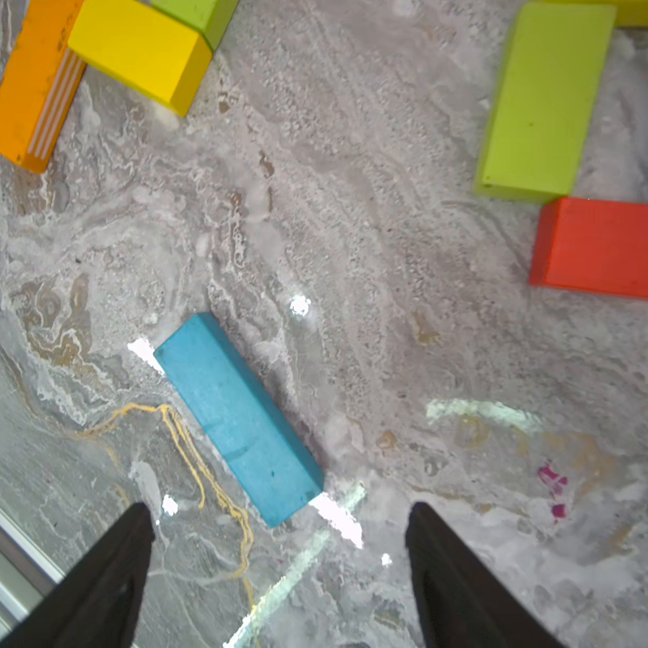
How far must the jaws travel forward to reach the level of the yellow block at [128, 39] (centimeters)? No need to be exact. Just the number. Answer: 13
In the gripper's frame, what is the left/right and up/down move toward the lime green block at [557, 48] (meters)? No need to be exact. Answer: 0.10 right / 0.11 up
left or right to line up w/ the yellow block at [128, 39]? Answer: left
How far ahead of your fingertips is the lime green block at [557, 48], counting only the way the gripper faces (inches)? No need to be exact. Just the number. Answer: 4
